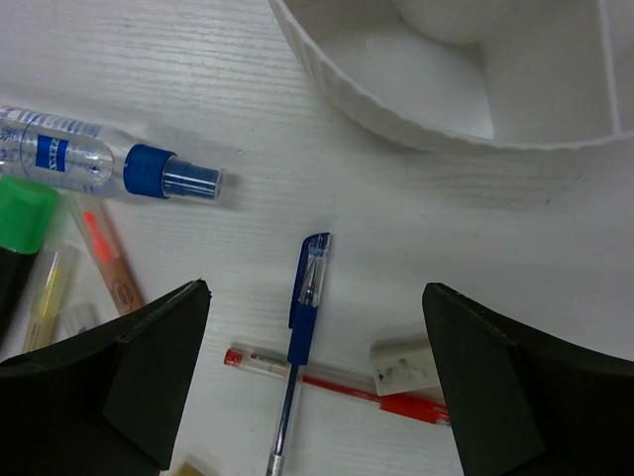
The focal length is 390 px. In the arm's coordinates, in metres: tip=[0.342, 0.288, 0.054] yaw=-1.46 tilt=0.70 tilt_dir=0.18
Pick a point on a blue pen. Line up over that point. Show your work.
Blue pen: pixel (311, 268)
Where the gripper would land: (320, 266)
Gap right in the picture ≈ -0.004 m
Gap up in the picture ≈ -0.001 m
Picture right, in the arm's axes = (cos(yaw), sin(yaw)) = (cos(-1.46), sin(-1.46)) = (0.111, -0.994)
Picture up, in the arm's axes = (-sin(yaw), cos(yaw)) = (0.994, 0.111)
Move = gap right × picture right + gap up × picture up = -0.004 × (0.111, -0.994) + (-0.001) × (0.994, 0.111) = (-0.001, 0.004) m
Goal = tip + move = (0.342, 0.288) + (-0.001, 0.004) = (0.341, 0.292) m
Length of the move = √((-0.001)² + 0.004²) = 0.004 m
Lined up before moving (within 0.02 m)? 0.004 < 0.02, so yes
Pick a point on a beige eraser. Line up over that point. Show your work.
Beige eraser: pixel (403, 367)
Where the gripper would land: (320, 266)
Gap right in the picture ≈ 0.041 m
Gap up in the picture ≈ -0.050 m
Picture right, in the arm's axes = (cos(yaw), sin(yaw)) = (cos(-1.46), sin(-1.46)) = (0.111, -0.994)
Picture up, in the arm's axes = (-sin(yaw), cos(yaw)) = (0.994, 0.111)
Move = gap right × picture right + gap up × picture up = 0.041 × (0.111, -0.994) + (-0.050) × (0.994, 0.111) = (-0.045, -0.046) m
Goal = tip + move = (0.342, 0.288) + (-0.045, -0.046) = (0.297, 0.242) m
Length of the move = √((-0.045)² + (-0.046)²) = 0.064 m
Lined up before moving (within 0.02 m)? 0.064 ≥ 0.02, so no
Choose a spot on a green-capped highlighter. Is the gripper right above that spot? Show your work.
Green-capped highlighter: pixel (27, 203)
Where the gripper would land: (320, 266)
Gap right in the picture ≈ -0.138 m
Gap up in the picture ≈ 0.032 m
Picture right, in the arm's axes = (cos(yaw), sin(yaw)) = (cos(-1.46), sin(-1.46)) = (0.111, -0.994)
Picture up, in the arm's axes = (-sin(yaw), cos(yaw)) = (0.994, 0.111)
Move = gap right × picture right + gap up × picture up = -0.138 × (0.111, -0.994) + 0.032 × (0.994, 0.111) = (0.016, 0.141) m
Goal = tip + move = (0.342, 0.288) + (0.016, 0.141) = (0.358, 0.429) m
Length of the move = √(0.016² + 0.141²) = 0.142 m
Lined up (within 0.02 m)? 0.142 ≥ 0.02, so no
